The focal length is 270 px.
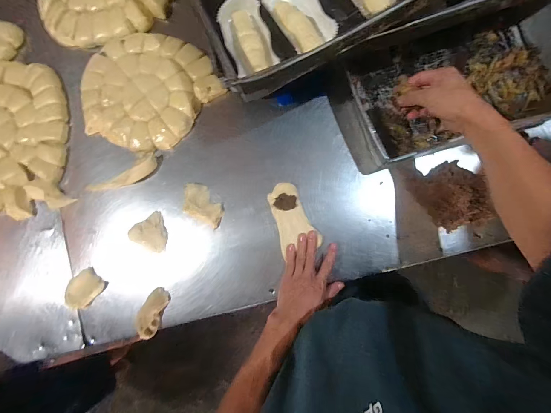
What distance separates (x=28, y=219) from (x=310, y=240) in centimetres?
60.9

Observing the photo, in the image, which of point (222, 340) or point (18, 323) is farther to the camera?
point (222, 340)

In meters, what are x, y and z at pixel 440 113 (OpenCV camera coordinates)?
(0.242, -0.136, 0.402)

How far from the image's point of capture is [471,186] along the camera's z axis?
506 mm

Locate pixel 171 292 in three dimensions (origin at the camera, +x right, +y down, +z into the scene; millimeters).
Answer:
(-215, 177, 565)

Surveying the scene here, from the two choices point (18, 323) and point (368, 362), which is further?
point (18, 323)

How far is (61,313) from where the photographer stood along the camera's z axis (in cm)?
58.3

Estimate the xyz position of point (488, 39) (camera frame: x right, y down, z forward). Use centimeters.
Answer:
(41.2, -32.4, 53.2)

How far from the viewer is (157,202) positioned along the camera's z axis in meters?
0.57

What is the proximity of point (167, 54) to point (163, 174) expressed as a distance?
249mm

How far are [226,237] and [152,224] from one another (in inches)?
6.01

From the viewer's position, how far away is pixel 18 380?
2.031ft

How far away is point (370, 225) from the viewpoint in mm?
535

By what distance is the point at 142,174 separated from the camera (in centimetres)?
57.0

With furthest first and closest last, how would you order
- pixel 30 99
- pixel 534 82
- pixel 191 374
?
pixel 191 374
pixel 30 99
pixel 534 82

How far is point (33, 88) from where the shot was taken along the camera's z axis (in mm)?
604

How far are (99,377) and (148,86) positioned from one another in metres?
0.96

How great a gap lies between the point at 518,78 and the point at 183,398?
79.10 inches

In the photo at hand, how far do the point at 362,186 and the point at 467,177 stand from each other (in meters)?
0.19

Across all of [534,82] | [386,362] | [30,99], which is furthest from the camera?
[30,99]

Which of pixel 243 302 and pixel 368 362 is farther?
pixel 243 302

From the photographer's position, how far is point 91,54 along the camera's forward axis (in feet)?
1.95

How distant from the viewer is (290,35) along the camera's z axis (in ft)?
1.36
